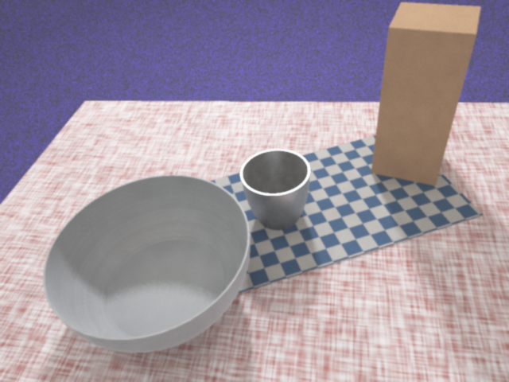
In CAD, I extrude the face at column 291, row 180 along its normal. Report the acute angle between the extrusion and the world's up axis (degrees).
79
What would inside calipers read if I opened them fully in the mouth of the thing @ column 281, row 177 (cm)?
8
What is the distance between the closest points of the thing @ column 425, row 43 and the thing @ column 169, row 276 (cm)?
22
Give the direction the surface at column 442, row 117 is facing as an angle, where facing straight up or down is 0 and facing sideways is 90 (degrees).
90
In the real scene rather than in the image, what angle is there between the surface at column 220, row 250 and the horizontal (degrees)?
44
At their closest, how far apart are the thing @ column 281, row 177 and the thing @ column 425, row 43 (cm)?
11
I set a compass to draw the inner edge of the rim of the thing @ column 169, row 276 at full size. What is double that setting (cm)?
21
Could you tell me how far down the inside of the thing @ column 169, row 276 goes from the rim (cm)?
8
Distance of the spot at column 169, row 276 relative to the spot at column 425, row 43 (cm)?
40
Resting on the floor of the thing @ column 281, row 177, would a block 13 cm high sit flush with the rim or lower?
no
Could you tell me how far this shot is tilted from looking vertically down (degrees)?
47
